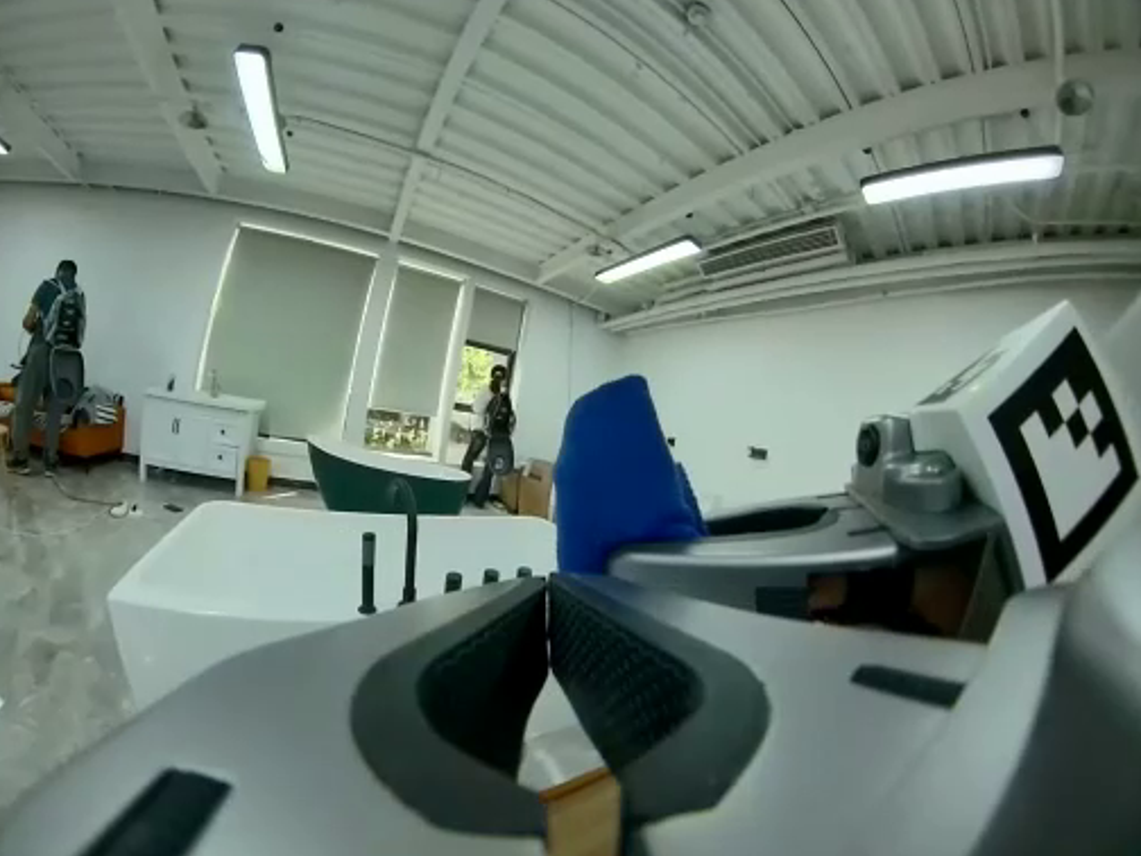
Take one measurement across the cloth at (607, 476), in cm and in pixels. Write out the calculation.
True size ≈ 4.9 cm
Opposite edges: (555, 496), (670, 454)
Apparent size = √((670 − 555)² + (496 − 454)²) = 122 px
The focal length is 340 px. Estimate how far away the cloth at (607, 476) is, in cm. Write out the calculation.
Distance from the camera = focal length × true size / apparent size = 340 × 4.9 / 122 = 13.7 cm
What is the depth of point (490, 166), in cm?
226.1
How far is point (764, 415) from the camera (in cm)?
305.5
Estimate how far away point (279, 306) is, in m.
2.816
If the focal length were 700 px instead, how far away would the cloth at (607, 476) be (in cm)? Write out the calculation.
Distance from the camera = focal length × true size / apparent size = 700 × 4.9 / 122 = 28.1 cm
